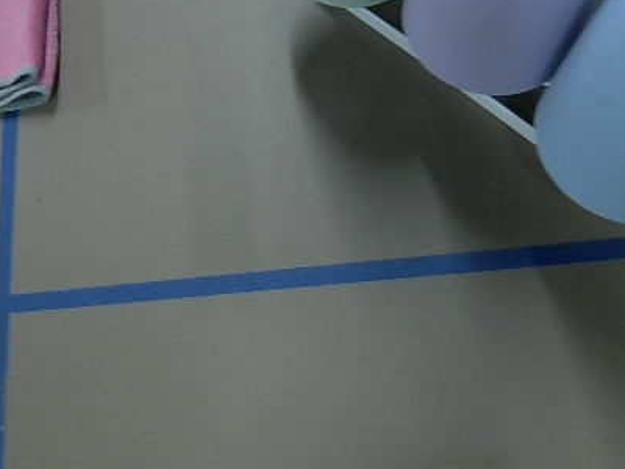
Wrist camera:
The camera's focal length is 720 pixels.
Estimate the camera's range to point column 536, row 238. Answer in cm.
Approximately 34.9 centimetres

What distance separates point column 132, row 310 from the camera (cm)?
Approximately 38.2 centimetres

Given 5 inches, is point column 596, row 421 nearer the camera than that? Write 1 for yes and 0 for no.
0

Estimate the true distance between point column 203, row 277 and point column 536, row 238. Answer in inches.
Approximately 6.6 inches

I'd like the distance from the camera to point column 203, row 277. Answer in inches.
Approximately 14.9 inches

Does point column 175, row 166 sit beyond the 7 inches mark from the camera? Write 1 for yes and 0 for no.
1

